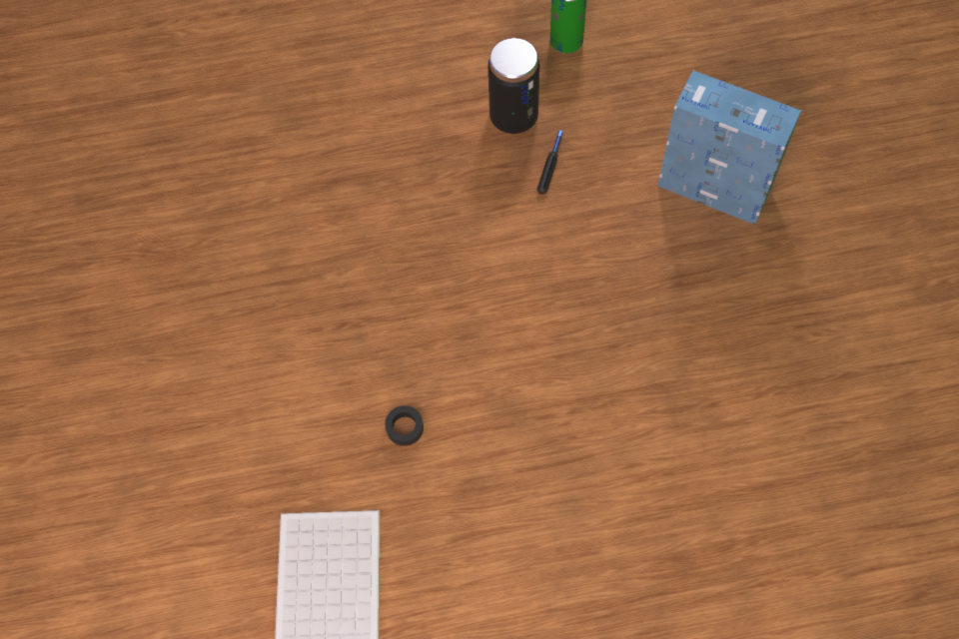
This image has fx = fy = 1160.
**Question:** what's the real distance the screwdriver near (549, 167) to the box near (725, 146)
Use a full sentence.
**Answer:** The distance separating the screwdriver near (549, 167) and the box near (725, 146) is roughly 0.28 meters.

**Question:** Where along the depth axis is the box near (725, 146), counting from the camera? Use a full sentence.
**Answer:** The camera sees the box near (725, 146) at a depth of 1.57 meters.

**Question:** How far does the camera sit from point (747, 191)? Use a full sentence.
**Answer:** The camera is separated from point (747, 191) by 1.64 meters.

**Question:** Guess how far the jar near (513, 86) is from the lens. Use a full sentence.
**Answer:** The jar near (513, 86) appears at a camera distance of 1.67 meters.

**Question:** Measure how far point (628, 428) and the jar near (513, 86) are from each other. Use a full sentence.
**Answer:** The Euclidean distance from point (628, 428) to the jar near (513, 86) measures 0.51 meters.

